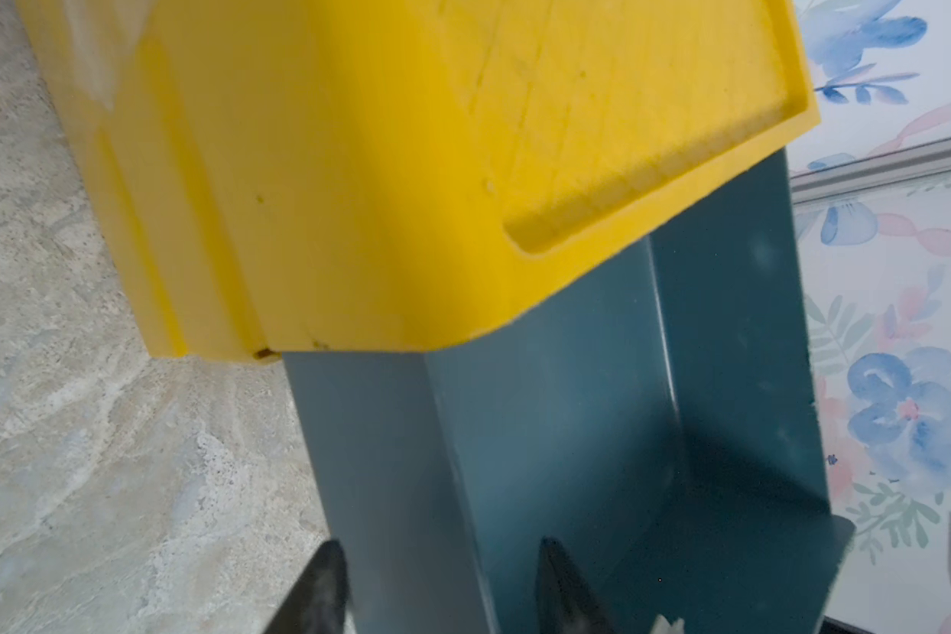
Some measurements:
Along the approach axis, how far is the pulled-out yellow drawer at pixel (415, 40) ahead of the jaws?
0.006 metres
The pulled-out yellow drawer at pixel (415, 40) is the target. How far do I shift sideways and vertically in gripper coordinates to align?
left by 0.004 metres and up by 0.083 metres
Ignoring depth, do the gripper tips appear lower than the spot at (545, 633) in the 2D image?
no
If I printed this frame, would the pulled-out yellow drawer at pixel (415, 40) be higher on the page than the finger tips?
yes
